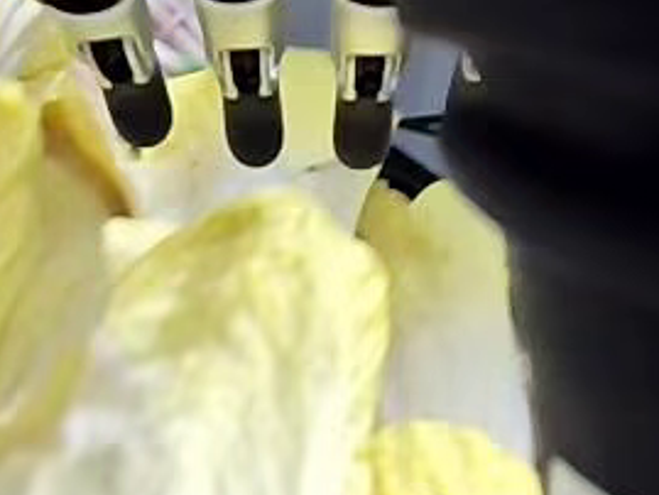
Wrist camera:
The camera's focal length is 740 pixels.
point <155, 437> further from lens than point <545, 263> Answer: Yep
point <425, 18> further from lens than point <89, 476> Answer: Nope
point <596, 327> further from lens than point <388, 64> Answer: Nope
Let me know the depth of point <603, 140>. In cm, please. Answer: 5.9 centimetres
